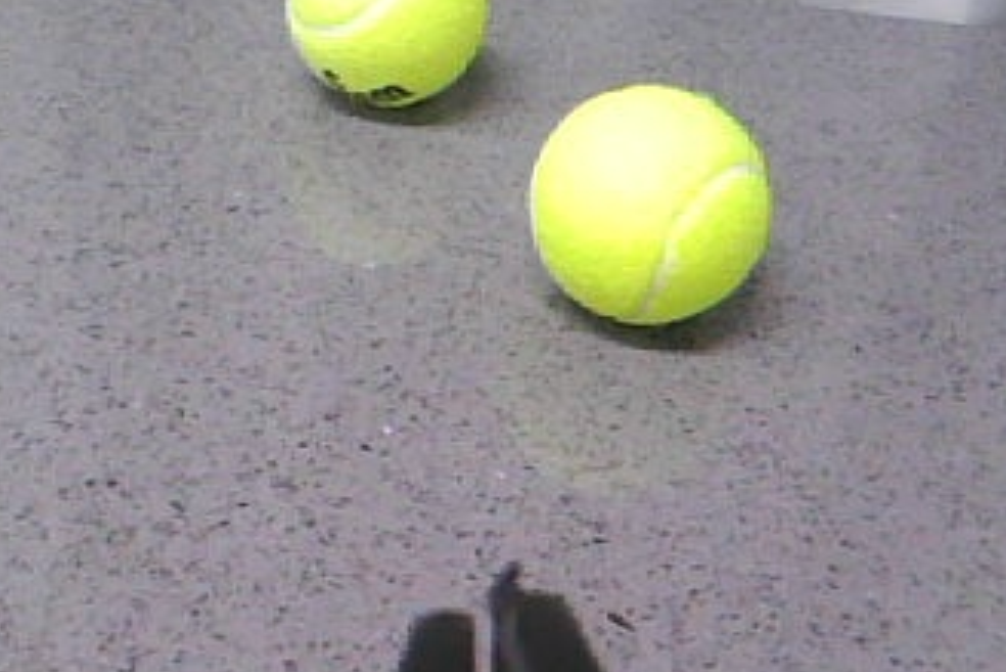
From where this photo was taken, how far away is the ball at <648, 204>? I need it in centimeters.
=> Maybe 39 centimeters.
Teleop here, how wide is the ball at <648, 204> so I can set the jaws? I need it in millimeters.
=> I'd put it at 66 millimeters.
